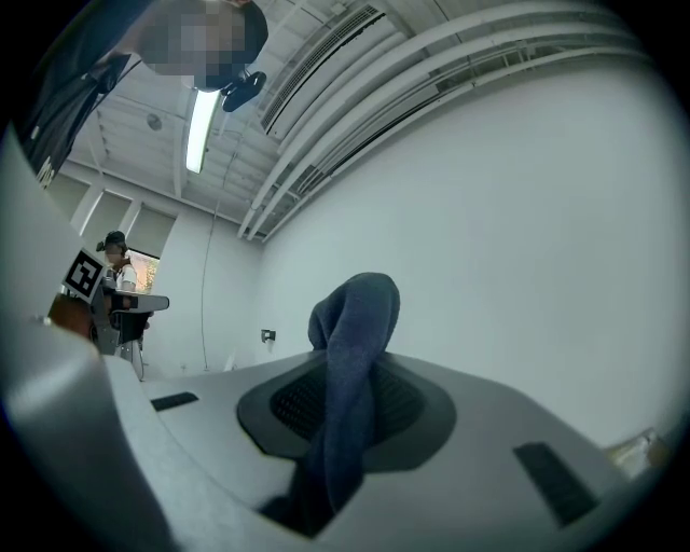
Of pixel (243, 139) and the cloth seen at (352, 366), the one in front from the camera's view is the cloth seen at (352, 366).
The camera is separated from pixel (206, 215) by 204.6 centimeters.
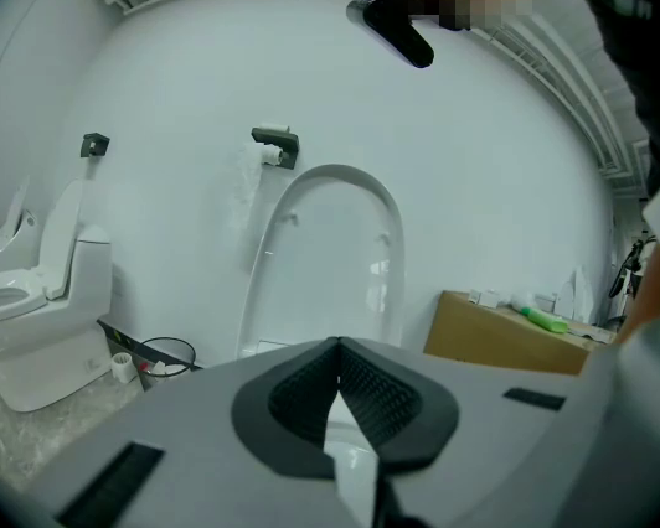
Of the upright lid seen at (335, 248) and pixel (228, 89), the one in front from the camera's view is the upright lid seen at (335, 248).
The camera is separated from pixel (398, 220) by 48.0 centimeters.
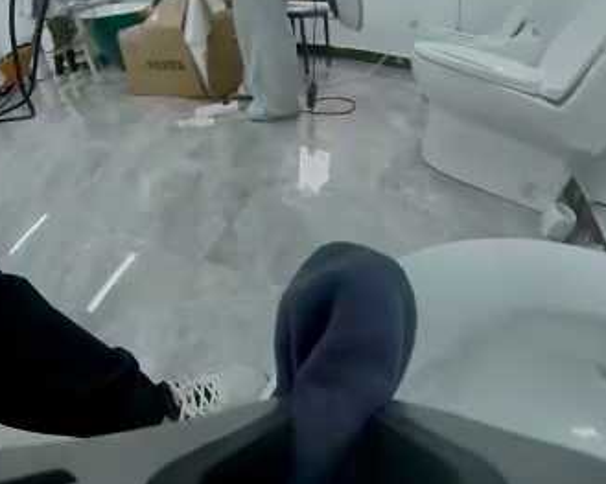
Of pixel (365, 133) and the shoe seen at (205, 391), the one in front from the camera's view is the shoe seen at (205, 391).
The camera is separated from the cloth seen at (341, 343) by 9.5 centimeters.
